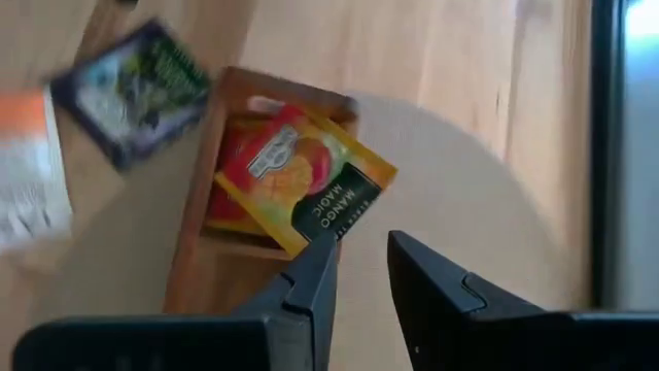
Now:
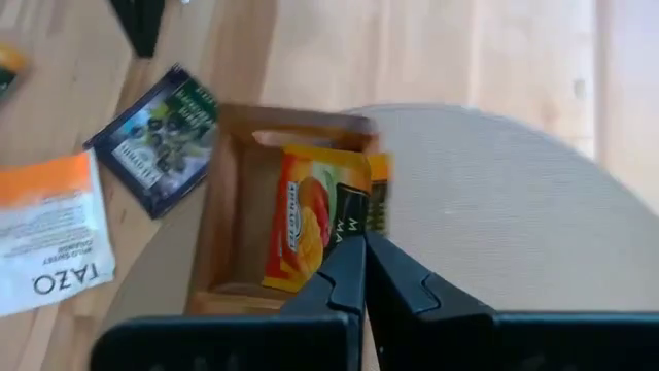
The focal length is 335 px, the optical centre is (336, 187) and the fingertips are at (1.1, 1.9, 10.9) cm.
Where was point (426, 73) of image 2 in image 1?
[387, 70]
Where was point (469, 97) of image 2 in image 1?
[418, 96]
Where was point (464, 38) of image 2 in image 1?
[419, 46]
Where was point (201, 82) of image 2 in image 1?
[178, 41]
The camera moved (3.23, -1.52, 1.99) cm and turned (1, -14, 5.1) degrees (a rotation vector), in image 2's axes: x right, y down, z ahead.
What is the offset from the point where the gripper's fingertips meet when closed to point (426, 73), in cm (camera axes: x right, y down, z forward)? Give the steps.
Match in image 1: (387, 70)
Lens distortion: small
Corrected for the turn = (387, 70) rotated by (-1, 14, -5.1) degrees = (464, 61)
Disparity in x = 464 - 426 = 38 px
Pixels from centre = 464 - 336 = 128 px
Depth = (focal length * move right - pixels from centre * move ahead) / disparity = (335 * 3.23 - 128 * 1.99) / 38 = (1082.05 - 254.72) / 38 = 827.33 / 38 = 21.8 cm
Right of the camera = (x - centre x) * depth / focal length = (426 - 336) * 21.8 / 335 = 5.9 cm
Down from the camera = (y - centre y) * depth / focal length = (73 - 187) * 21.8 / 335 = -7.4 cm
From the fingertips = (right, down, depth) - fingertips = (5.9, -7.4, 21.8) - (1.1, 1.9, 10.9) = (4.8, -9.3, 10.9) cm
Between the fingers? no
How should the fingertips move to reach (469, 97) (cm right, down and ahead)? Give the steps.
Match in image 1: (418, 96)
Lens distortion: small
Corrected for the turn = (418, 96) rotated by (-1, 14, -5.1) degrees = (502, 83)
Disparity in x = 502 - 469 = 33 px
Pixels from centre = 502 - 336 = 166 px
Depth = (focal length * move right - pixels from centre * move ahead) / disparity = (335 * 3.23 - 166 * 1.99) / 33 = (1082.05 - 330.34) / 33 = 751.71 / 33 = 22.8 cm
Right of the camera = (x - centre x) * depth / focal length = (469 - 336) * 22.8 / 335 = 9.1 cm
Down from the camera = (y - centre y) * depth / focal length = (97 - 187) * 22.8 / 335 = -6.1 cm
From the fingertips = (right, down, depth) - fingertips = (9.1, -6.1, 22.8) - (1.1, 1.9, 10.9) = (8.0, -8.0, 11.9) cm
Between the fingers? no
